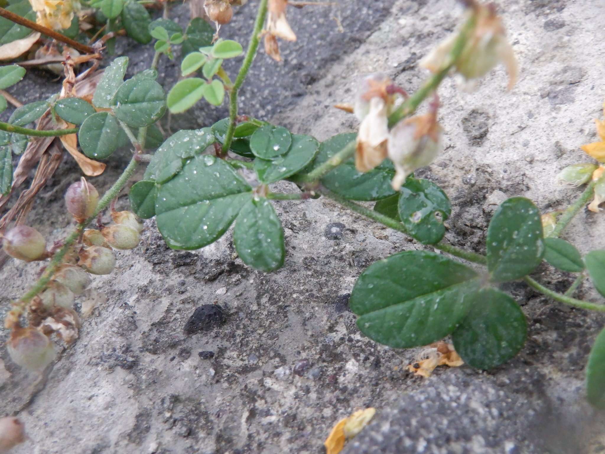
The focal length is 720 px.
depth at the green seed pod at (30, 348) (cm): 8.7
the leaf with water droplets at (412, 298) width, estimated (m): 0.011
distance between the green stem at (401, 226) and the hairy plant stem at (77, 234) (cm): 4.4
